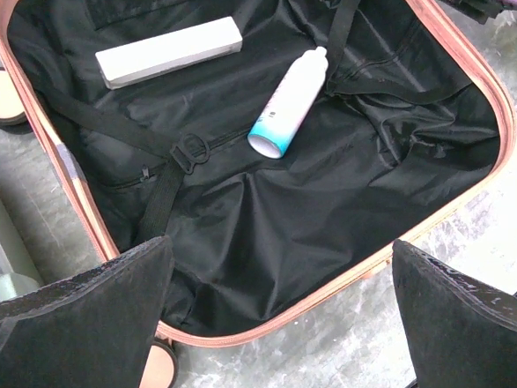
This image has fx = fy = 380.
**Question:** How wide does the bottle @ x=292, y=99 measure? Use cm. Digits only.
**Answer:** 4.2

